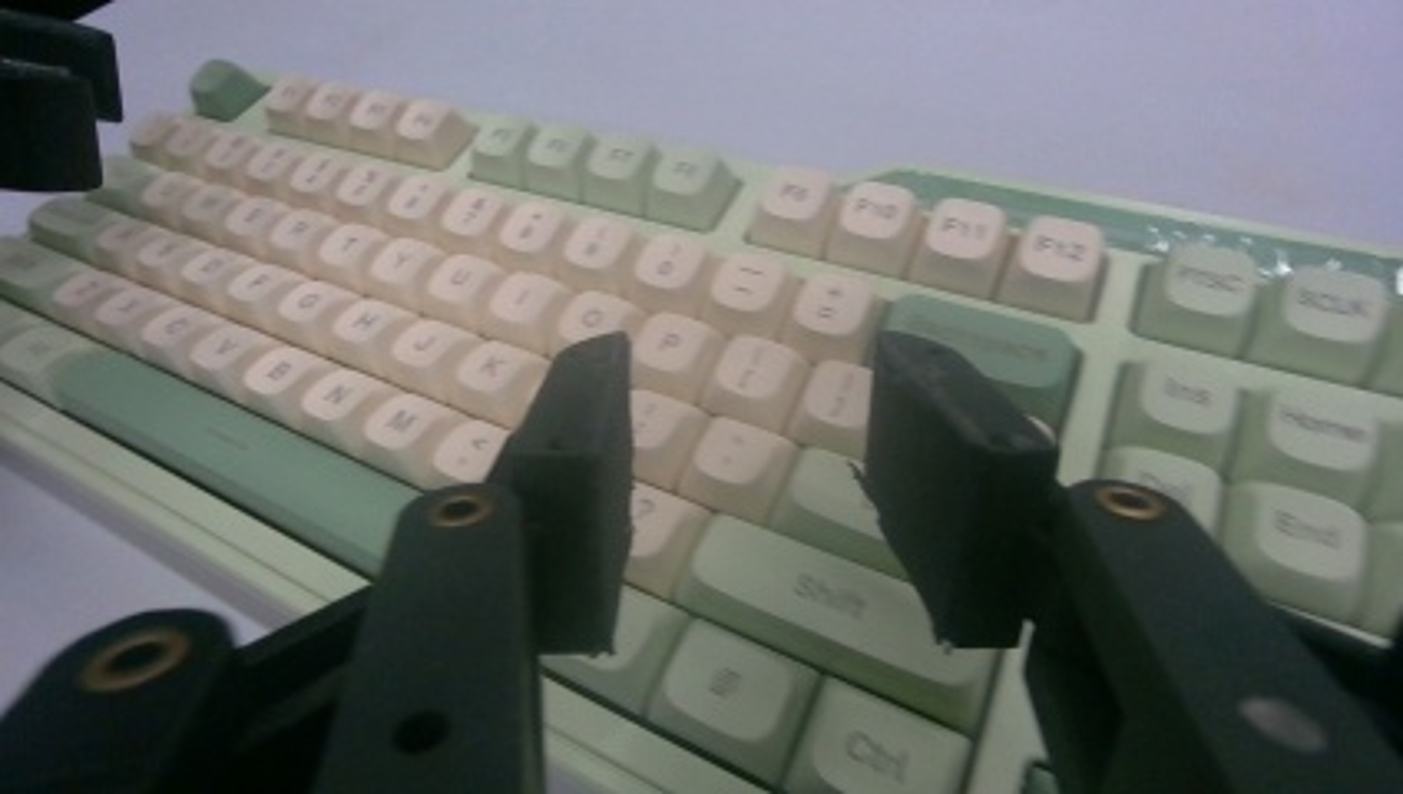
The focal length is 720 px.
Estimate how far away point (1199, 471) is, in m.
0.116
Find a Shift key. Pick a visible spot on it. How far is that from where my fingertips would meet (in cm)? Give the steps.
Where the fingertips would meet: pixel (757, 438), depth ~ 11.2 cm
Shift key: pixel (815, 603), depth ~ 11.3 cm
Forward = object depth - fingertip depth = 11.3 - 11.2 = 0.1 cm
Right of the fingertips ~ 0.9 cm
Down from the fingertips ~ 2.6 cm
Distance = sqrt(forward**2 + right**2 + down**2) = sqrt(0.1**2 + 0.9**2 + 2.6**2) = 2.8 cm
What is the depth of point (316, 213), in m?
0.193
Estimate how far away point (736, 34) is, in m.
0.293
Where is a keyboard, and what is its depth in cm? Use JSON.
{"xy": [296, 309], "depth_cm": 17.1}
